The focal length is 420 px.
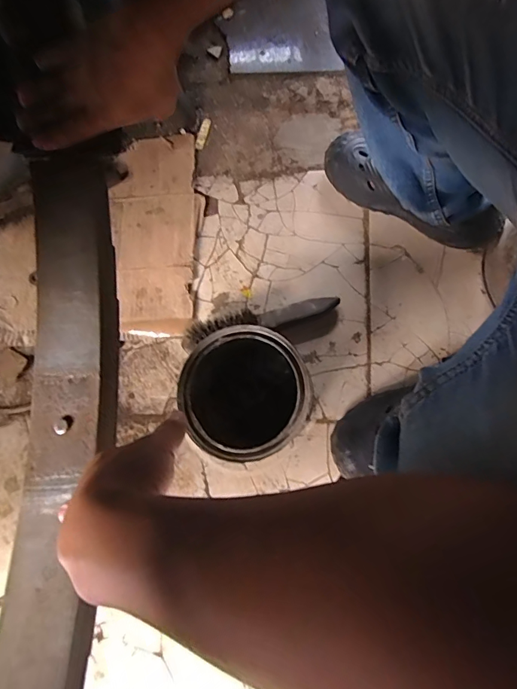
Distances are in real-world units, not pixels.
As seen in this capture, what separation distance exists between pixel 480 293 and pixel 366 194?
0.226 meters

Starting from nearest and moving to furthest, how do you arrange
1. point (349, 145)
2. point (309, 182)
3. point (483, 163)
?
point (483, 163), point (349, 145), point (309, 182)

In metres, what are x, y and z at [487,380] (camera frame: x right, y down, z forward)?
(0.135, 0.020, 0.241)

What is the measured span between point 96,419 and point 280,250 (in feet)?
1.270

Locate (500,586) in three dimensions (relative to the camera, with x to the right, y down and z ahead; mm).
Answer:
(82, 80, 144)

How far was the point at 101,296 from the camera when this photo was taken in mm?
423

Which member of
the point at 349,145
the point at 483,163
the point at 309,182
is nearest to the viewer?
the point at 483,163

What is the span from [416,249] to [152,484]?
52.2 centimetres

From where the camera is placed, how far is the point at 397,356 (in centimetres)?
61.1

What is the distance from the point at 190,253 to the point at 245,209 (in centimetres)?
11.8

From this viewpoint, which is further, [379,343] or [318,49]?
[318,49]

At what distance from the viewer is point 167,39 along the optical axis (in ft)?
1.023

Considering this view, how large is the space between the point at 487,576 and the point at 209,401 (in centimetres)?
49.3

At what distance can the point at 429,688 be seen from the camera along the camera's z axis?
0.138 m

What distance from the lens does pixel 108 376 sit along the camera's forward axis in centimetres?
42.0

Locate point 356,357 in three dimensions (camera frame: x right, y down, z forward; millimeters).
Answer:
(147, 16, 620)

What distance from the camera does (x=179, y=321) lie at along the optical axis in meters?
0.662

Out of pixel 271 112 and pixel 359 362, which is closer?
pixel 359 362

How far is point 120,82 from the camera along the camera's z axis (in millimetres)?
338

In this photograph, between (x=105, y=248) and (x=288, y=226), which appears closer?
(x=105, y=248)

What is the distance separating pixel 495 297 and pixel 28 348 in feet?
2.302

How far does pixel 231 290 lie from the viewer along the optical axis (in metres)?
0.668

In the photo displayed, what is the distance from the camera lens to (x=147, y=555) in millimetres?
202
